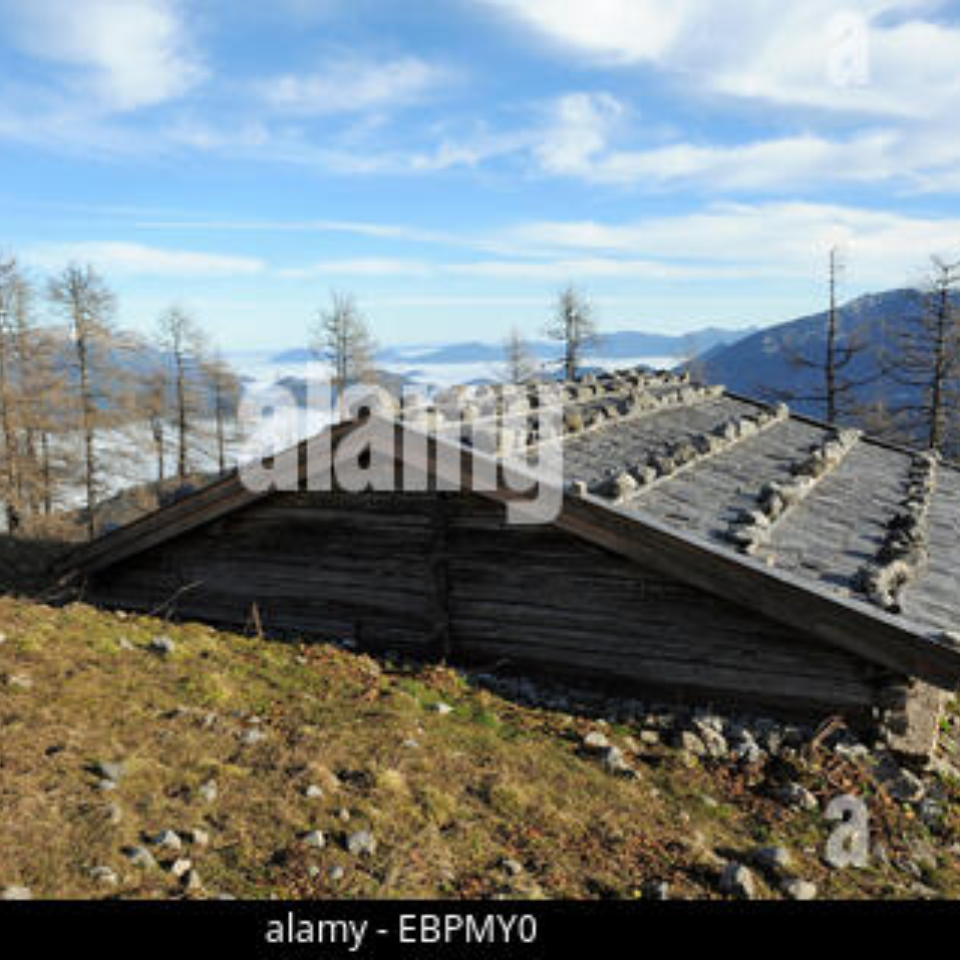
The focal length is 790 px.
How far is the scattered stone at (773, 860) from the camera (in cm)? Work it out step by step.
Endpoints: (753, 859), (793, 859)
Real span ~ 27.8 cm
Span in pixels = 793 - 753 = 40 px
Depth = focal length * real span / span in pixels = 790 * 27.8 / 40 = 549.0 cm
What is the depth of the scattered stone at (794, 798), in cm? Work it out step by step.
Endpoints: (775, 789), (819, 805)
Real span ~ 38.8 cm
Span in pixels = sqrt((819 - 775)**2 + (805 - 789)**2) = 47 px
Depth = focal length * real span / span in pixels = 790 * 38.8 / 47 = 652.2 cm
